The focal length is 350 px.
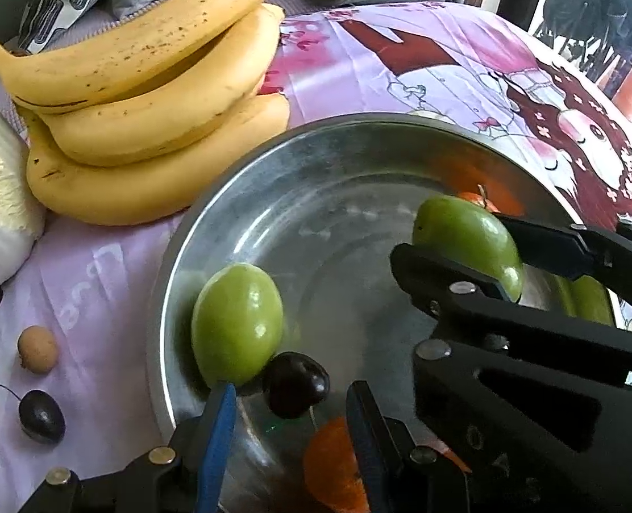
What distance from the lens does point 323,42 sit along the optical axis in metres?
0.288

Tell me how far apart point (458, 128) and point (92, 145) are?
20.1 cm

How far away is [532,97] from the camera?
0.259 meters

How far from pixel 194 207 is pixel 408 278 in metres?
0.102

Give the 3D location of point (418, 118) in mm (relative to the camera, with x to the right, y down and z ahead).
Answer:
(60, -82, 187)

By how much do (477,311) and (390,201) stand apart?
12.8 cm

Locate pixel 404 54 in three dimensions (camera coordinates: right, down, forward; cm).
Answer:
(8.4, -19.0, 28.0)

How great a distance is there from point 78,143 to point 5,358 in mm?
143

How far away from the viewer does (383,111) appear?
0.238 meters

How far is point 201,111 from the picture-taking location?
167 millimetres

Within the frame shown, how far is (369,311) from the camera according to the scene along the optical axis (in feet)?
0.554

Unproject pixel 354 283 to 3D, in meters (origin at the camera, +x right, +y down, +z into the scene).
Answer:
(0.019, 0.014, 0.175)

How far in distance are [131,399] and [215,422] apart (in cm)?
9.2

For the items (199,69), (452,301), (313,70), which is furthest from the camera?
(313,70)

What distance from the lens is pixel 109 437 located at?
13.4 centimetres

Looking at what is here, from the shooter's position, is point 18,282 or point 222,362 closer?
point 222,362

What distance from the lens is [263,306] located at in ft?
0.451

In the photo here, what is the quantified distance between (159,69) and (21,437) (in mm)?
227

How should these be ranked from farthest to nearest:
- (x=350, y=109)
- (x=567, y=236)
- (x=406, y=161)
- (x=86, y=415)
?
(x=350, y=109), (x=406, y=161), (x=86, y=415), (x=567, y=236)

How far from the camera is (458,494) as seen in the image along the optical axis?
58mm

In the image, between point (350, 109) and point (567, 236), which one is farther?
point (350, 109)

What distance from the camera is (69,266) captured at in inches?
6.83

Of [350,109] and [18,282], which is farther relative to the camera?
[350,109]
